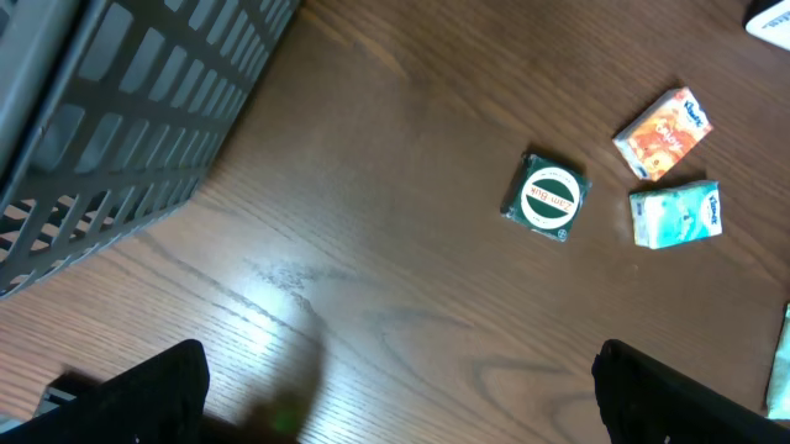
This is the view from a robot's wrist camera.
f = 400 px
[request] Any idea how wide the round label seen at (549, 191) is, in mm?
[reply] Approximately 54 mm
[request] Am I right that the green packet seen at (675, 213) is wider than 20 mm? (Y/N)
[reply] Y
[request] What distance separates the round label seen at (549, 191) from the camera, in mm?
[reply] Approximately 362 mm
